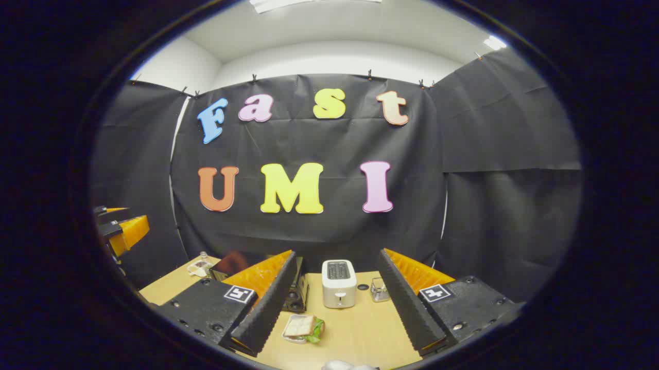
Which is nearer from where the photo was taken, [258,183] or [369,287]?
[369,287]

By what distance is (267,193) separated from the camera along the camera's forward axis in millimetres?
899

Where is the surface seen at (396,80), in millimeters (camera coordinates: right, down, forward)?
(486, -917, 903)

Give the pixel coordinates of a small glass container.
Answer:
(380, 291)

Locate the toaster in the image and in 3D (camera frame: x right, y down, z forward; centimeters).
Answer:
[338,282], at (2.4, 36.2, 47.6)

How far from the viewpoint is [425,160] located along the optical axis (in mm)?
867

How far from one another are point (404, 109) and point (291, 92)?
0.767 meters

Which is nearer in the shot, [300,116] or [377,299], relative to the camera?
[377,299]

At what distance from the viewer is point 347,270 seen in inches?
22.15

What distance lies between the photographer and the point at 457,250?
2.169 ft

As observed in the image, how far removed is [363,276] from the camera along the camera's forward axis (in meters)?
0.716

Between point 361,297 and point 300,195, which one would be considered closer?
point 361,297

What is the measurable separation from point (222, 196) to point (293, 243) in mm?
559

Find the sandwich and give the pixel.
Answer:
(304,328)

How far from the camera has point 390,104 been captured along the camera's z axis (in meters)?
0.896

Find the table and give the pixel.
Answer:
[354,333]

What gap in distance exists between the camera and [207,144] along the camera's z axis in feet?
2.843

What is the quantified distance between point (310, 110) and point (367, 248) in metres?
0.996

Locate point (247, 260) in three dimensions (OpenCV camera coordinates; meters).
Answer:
(-0.352, 0.345, 0.570)

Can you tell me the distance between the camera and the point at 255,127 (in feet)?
2.947

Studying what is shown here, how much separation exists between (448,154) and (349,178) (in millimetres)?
634
